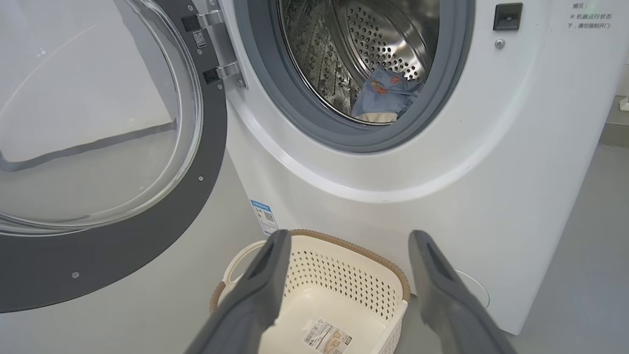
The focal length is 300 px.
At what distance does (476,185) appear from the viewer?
0.332 m

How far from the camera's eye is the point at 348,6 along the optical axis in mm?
644

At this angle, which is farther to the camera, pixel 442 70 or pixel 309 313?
pixel 309 313

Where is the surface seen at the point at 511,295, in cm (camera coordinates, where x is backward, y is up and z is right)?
(-38.3, -16.4, 27.2)

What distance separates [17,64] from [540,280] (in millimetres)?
648

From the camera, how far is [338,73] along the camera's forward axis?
67.0cm

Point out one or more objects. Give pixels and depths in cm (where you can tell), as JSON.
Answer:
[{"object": "cream basket", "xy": [377, 260], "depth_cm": 46.8}, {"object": "washing machine door", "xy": [134, 258]}]

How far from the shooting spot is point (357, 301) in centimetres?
54.7

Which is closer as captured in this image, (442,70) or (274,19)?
(442,70)

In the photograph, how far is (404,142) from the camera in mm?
389

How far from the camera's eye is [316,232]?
1.789ft

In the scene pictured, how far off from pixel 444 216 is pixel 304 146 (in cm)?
24.7

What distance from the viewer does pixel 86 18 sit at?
0.365m

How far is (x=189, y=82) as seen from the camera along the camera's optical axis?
45.5 centimetres

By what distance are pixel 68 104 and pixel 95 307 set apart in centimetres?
53.3

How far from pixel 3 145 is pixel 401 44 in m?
0.651

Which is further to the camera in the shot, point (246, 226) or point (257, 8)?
point (246, 226)

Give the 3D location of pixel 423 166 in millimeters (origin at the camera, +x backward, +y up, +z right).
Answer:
(-383, 14, 143)
